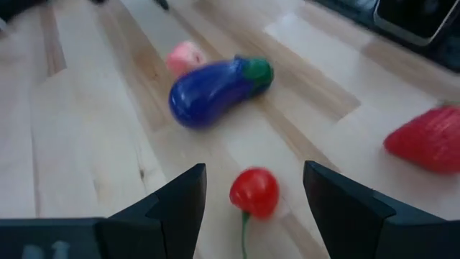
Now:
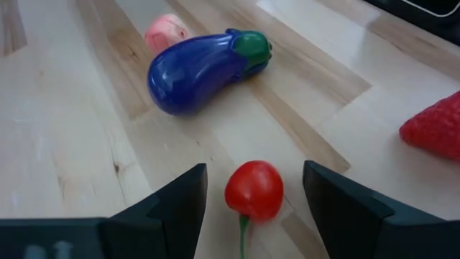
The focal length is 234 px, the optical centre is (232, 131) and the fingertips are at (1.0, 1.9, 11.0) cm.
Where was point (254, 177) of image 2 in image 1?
[255, 180]
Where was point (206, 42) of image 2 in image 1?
[218, 68]
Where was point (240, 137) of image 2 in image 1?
[246, 147]
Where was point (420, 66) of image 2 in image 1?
[404, 86]
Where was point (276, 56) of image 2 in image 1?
[278, 77]
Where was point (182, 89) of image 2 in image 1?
[198, 107]
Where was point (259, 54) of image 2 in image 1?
[263, 77]
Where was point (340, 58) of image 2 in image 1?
[335, 78]
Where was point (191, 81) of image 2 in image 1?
[206, 101]
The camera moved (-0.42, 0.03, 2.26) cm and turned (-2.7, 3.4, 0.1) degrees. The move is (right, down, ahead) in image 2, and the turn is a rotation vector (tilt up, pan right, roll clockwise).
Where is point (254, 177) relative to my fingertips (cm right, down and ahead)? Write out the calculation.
Match in image 1: (255, 180)
Lens distortion: small
With the camera's turn undone = (255, 180) rotated by (2.7, -3.4, -0.1) degrees = (241, 168)
Disparity in x = 241 - 254 = -13 px
Pixels from centre = 241 - 232 = 9 px
Depth = (focal length * move right - pixels from centre * move ahead) / disparity = (234 * (-0.42) - 9 * 2.26) / (-13) = (-98.28 - 20.34) / (-13) = -118.62 / (-13) = 9.1 cm
Right of the camera = (x - centre x) * depth / focal length = (254 - 232) * 9.1 / 234 = 0.9 cm
Down from the camera = (y - centre y) * depth / focal length = (177 - 131) * 9.1 / 234 = 1.8 cm
Offset = (right, down, depth) - fingertips = (0.9, 1.8, 9.1) - (1.0, 1.9, 11.0) = (-0.1, -0.1, -1.9) cm
Would closing now pinch that exact spot? yes
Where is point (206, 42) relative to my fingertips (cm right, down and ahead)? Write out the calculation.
Match in image 1: (218, 68)
Lens distortion: small
With the camera's turn undone = (218, 68) rotated by (2.7, -3.4, -0.1) degrees = (204, 56)
Disparity in y = 56 - 42 = 14 px
Pixels from centre = 56 - 131 = -75 px
Depth = (focal length * move down - pixels from centre * move ahead) / disparity = (234 * 0.03 - (-75) * 2.26) / 14 = (7.02 - (-169.5)) / 14 = 176.52 / 14 = 12.6 cm
Right of the camera = (x - centre x) * depth / focal length = (206 - 232) * 12.6 / 234 = -1.4 cm
Down from the camera = (y - centre y) * depth / focal length = (42 - 131) * 12.6 / 234 = -4.8 cm
Offset = (right, down, depth) - fingertips = (-1.4, -4.8, 12.6) - (1.0, 1.9, 11.0) = (-2.4, -6.7, 1.6) cm
Would closing now pinch that exact spot? no
